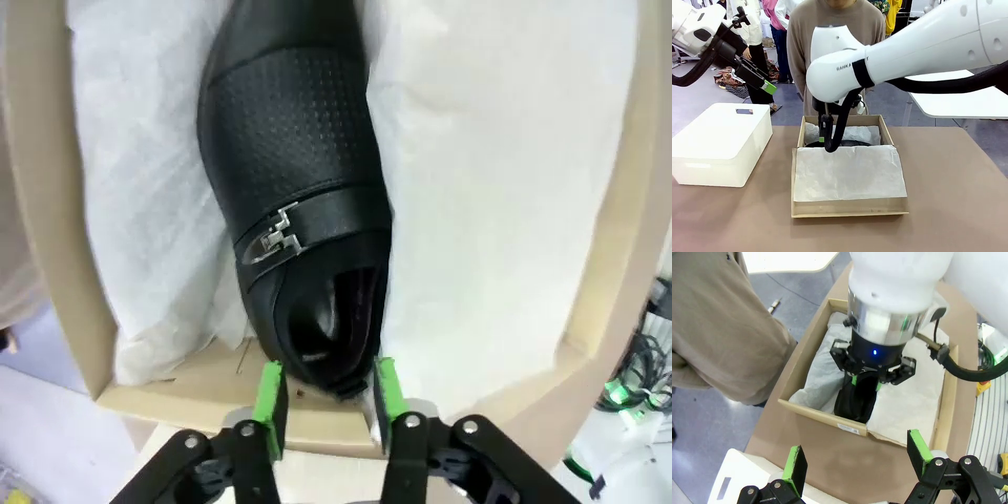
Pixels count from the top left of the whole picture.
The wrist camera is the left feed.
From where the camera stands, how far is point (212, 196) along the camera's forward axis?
0.754ft

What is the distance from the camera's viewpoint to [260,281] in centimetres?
20.0

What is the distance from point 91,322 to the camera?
9.64 inches

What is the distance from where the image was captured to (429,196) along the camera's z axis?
0.159 metres

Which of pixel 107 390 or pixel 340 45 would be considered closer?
pixel 340 45

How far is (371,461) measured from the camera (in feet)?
1.378

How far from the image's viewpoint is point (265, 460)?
3.63 inches

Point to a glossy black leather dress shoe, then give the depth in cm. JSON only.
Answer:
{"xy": [293, 178], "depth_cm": 18.5}

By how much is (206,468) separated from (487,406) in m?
0.229

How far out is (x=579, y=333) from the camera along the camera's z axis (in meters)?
0.297

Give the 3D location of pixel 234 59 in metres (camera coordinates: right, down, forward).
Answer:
(-0.052, -0.105, 0.174)

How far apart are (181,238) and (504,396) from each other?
0.260m

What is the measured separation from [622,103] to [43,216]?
1.288 feet

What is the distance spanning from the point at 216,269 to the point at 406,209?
0.530 feet

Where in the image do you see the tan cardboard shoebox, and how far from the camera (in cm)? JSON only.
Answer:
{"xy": [48, 263], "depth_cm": 19.7}

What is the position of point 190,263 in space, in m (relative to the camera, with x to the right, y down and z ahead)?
(-0.096, 0.001, 0.241)

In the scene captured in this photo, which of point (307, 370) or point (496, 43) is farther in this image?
point (307, 370)

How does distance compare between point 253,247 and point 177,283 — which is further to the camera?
point 177,283

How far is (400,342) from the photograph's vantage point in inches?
7.59
